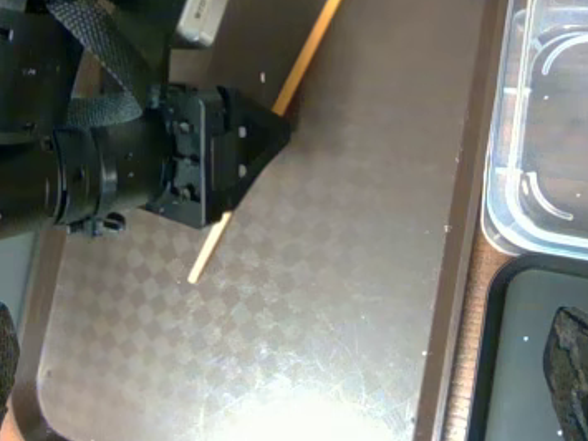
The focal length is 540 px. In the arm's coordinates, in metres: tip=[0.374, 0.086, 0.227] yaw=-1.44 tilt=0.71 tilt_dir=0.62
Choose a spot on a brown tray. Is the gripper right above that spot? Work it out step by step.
Brown tray: pixel (284, 358)
Going straight down, the gripper lands at: (428, 285)
Offset right in the image ≈ -0.088 m
Offset up in the image ≈ -0.046 m
Image right, in the arm's axes = (cos(yaw), sin(yaw)) = (cos(-1.44), sin(-1.44)) = (0.130, -0.991)
Image up, in the arm's axes = (-sin(yaw), cos(yaw)) = (0.991, 0.130)
Move = offset right · image right + offset up · image up = -0.088 · (0.130, -0.991) + (-0.046) · (0.991, 0.130) = (-0.057, 0.081) m
Target = tip + move = (0.374, 0.086) + (-0.057, 0.081) = (0.317, 0.167) m
Distance to move = √((-0.057)² + 0.081²) = 0.099 m
Lined up (within 0.02 m)? 0.099 ≥ 0.02, so no
